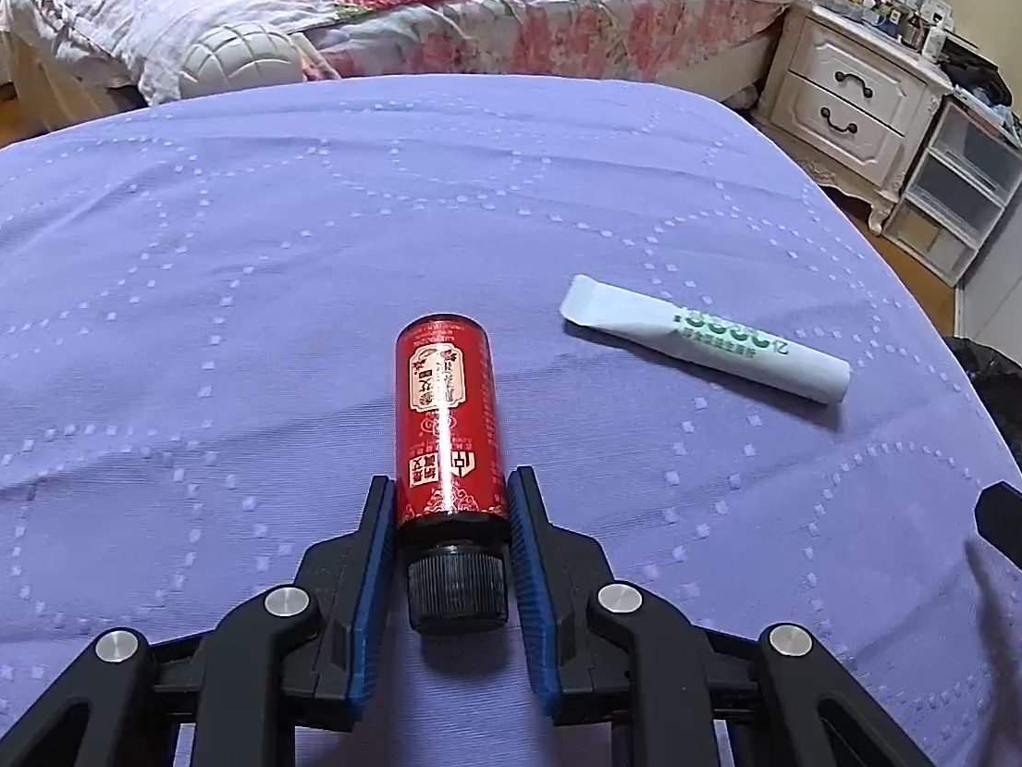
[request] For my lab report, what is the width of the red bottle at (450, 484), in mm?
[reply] Around 21 mm across.
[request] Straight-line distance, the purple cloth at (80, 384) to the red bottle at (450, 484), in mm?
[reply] roughly 120 mm
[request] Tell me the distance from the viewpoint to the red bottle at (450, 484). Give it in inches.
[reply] It's about 4.2 in away.
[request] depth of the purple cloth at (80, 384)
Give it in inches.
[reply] 5.8 in from the camera.
